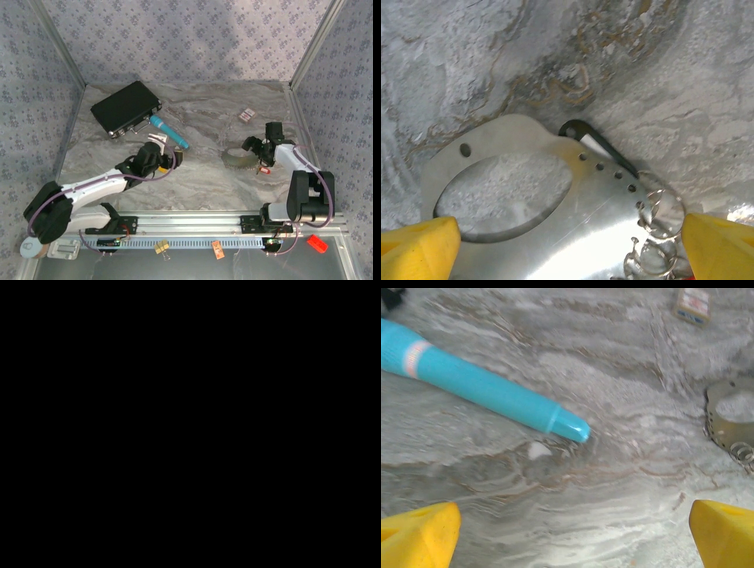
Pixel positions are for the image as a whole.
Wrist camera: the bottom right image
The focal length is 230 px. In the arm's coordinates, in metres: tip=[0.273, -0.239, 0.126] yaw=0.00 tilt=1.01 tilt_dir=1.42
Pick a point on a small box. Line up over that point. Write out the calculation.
Small box: pixel (692, 302)
Spot straight below the gripper: (542, 540)
Error right in the picture ≈ 0.228 m
Error up in the picture ≈ 0.367 m
Picture right, in the arm's axes = (cos(yaw), sin(yaw)) = (cos(0.00), sin(0.00)) = (1.000, 0.000)
Picture up, in the arm's axes = (-sin(yaw), cos(yaw)) = (0.000, 1.000)
Move = error right × picture right + error up × picture up = 0.228 × (1.000, 0.000) + 0.367 × (0.000, 1.000) = (0.228, 0.367) m
Goal = tip + move = (0.273, -0.239) + (0.228, 0.367) = (0.501, 0.128) m
Length of the move = √(0.228² + 0.367²) = 0.432 m
Already lined up (within 0.02 m)? 0.432 ≥ 0.02, so no
